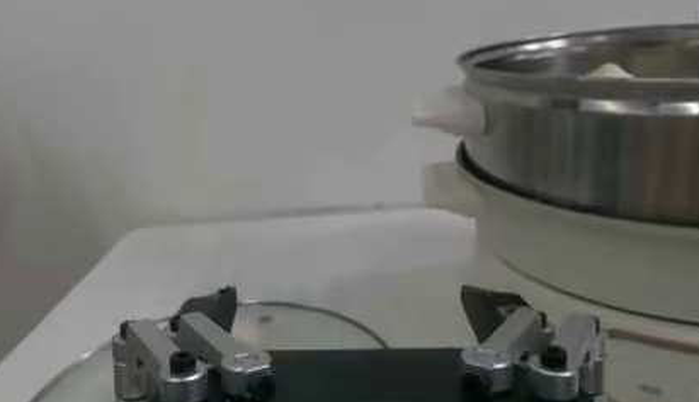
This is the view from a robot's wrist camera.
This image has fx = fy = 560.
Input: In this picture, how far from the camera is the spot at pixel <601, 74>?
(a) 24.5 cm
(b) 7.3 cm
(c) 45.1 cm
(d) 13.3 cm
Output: c
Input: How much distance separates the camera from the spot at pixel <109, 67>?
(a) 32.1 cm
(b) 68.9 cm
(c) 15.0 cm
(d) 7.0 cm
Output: b
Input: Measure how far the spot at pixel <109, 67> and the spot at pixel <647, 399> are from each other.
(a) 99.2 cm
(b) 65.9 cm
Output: b
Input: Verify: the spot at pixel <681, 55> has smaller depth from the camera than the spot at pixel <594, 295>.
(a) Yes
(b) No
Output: b
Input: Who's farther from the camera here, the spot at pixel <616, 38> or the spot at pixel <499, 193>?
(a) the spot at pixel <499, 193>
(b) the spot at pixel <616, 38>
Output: b
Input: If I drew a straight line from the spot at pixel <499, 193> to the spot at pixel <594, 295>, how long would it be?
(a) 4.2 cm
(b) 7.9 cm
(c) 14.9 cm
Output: b
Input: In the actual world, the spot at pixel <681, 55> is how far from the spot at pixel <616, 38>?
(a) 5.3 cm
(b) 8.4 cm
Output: a
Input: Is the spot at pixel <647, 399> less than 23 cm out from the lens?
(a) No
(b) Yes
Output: a
